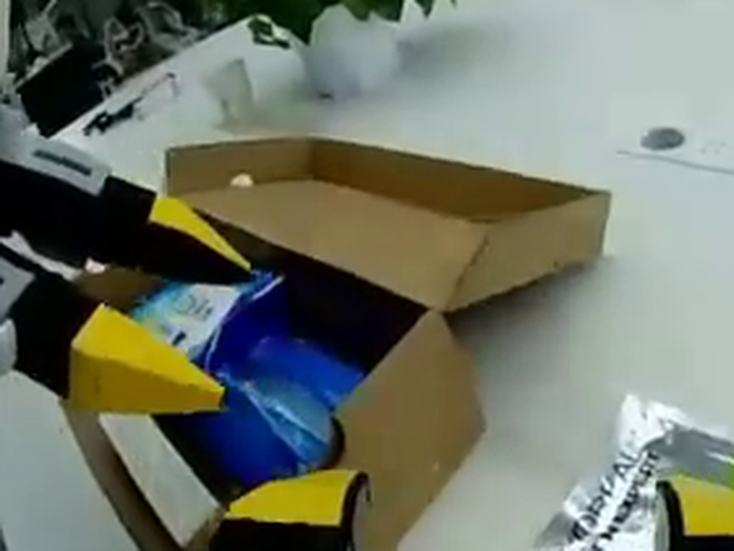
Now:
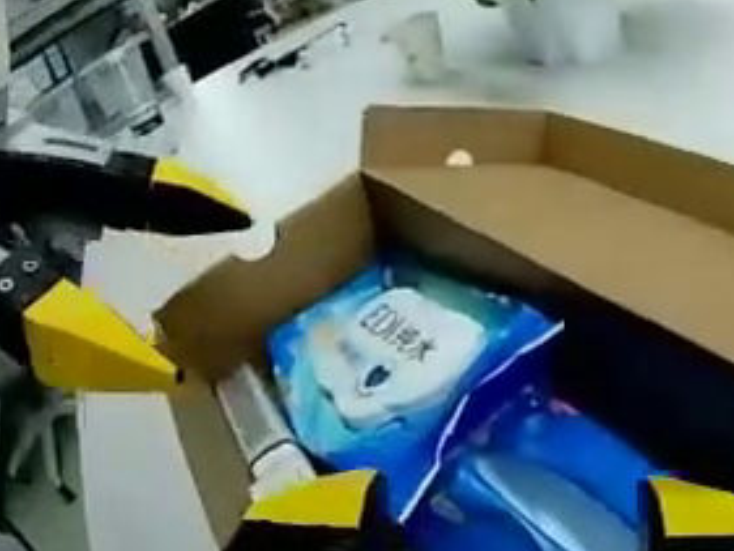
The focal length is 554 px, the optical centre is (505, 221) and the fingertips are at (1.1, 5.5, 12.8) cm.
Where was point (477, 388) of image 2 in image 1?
[225, 325]
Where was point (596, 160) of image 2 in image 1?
[348, 171]
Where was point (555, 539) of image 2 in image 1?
[278, 412]
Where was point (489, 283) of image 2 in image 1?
[252, 264]
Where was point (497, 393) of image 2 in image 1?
[241, 328]
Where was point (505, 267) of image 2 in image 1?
[260, 251]
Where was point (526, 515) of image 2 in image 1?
[260, 401]
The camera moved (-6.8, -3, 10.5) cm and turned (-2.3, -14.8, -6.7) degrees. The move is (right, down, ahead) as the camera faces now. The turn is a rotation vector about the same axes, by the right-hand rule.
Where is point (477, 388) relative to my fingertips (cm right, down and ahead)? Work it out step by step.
In image 1: (225, 325)
Lens distortion: significant, but it mostly cancels in the depth
With the camera's turn undone = (225, 325) rotated by (2.3, 14.8, 6.7) degrees = (380, 272)
Shift in y = 272 − 388 = -116 px
Pixels from centre = 272 − 221 = 51 px
Depth = (focal length × move down − pixels from centre × move ahead) ÷ shift = (554 × (-3) − 51 × 10.5) ÷ (-116) = (-1662 − 535.5) ÷ (-116) = -2197.5 ÷ (-116) = 18.9 cm
Right of the camera ≈ -1.0 cm
Down from the camera ≈ 5.9 cm
Offset = (right, down, depth) − fingertips = (-1.0, 5.9, 18.9) − (1.1, 5.5, 12.8) = (-2.1, 0.4, 6.1) cm
Between the fingers? no
